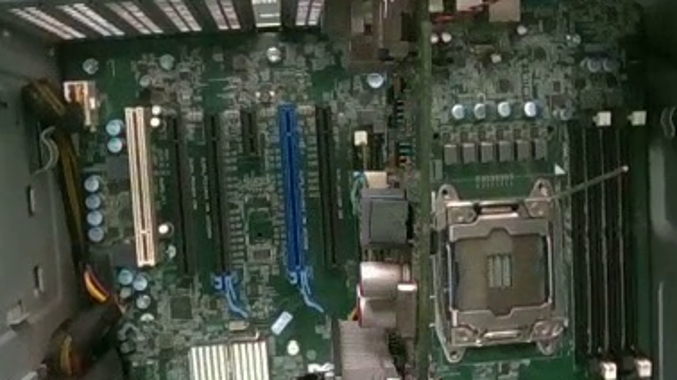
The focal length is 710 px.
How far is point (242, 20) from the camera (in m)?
0.36
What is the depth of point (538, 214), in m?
0.40
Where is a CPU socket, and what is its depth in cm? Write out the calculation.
Pixel: (498, 293)
Edges: (496, 199), (502, 342)
Span in pixels = √((502 − 496)² + (342 − 199)²) = 143 px
Physical span ≈ 8.3 cm
Distance from the camera = focal length × physical span / span in pixels = 710 × 8.3 / 143 = 41.2 cm
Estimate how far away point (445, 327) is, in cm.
40.4
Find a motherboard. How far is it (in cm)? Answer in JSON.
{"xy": [240, 155], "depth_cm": 39.3}
